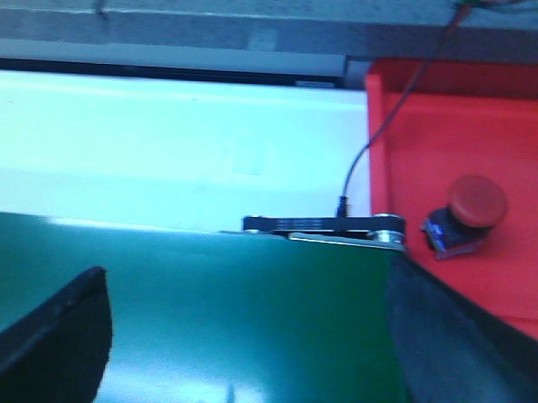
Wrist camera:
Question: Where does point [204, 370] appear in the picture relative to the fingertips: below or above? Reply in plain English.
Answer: Point [204, 370] appears below the fingertips in the picture.

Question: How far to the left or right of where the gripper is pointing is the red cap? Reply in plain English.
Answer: It's 15.7 centimetres right.

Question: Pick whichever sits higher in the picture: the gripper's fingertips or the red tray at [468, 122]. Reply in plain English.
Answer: The red tray at [468, 122] is higher in the picture.

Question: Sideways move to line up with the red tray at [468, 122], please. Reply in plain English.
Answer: It's 20.8 centimetres right.

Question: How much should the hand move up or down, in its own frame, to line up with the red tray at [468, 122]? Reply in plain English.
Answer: It's 3.4 centimetres down in the gripper's frame.

